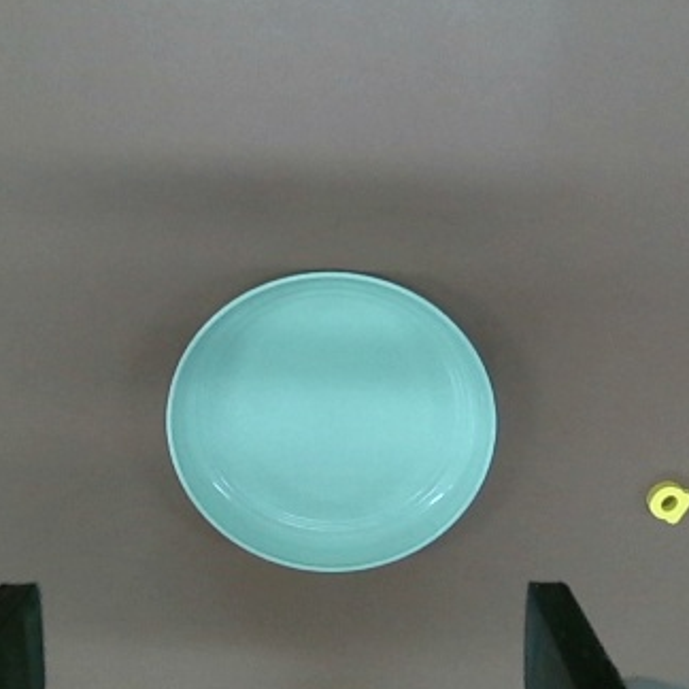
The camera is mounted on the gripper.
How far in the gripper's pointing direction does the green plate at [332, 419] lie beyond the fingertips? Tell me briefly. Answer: To be level with the green plate at [332, 419], the gripper must still advance 13.9 in.
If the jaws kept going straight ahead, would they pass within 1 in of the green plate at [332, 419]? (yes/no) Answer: no
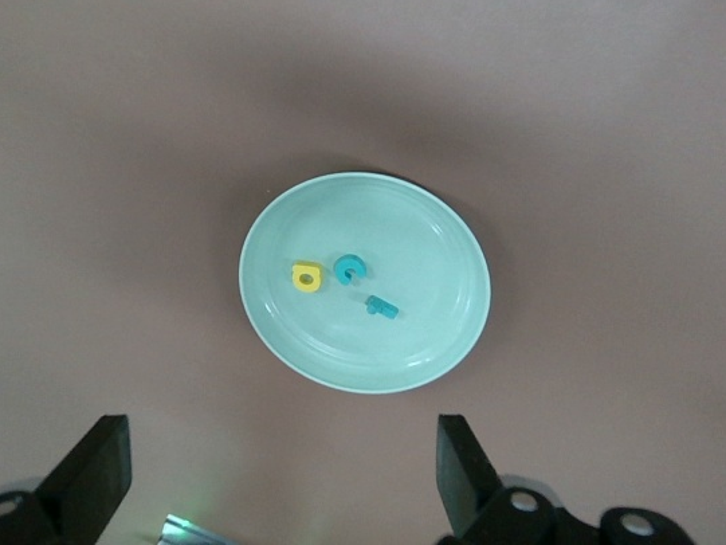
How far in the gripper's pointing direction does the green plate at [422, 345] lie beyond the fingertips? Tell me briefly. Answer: To be level with the green plate at [422, 345], the gripper must still advance 10.5 in.
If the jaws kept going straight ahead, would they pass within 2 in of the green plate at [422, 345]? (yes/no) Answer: no
